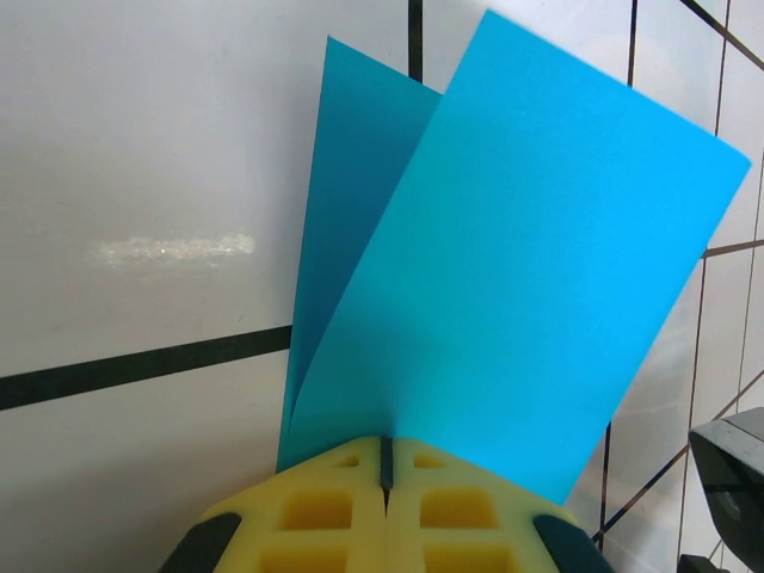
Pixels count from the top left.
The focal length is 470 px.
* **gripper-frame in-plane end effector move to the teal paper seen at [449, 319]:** 0 inches to the right; 1 inch up
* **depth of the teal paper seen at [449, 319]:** 3 inches
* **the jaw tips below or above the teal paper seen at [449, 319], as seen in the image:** below
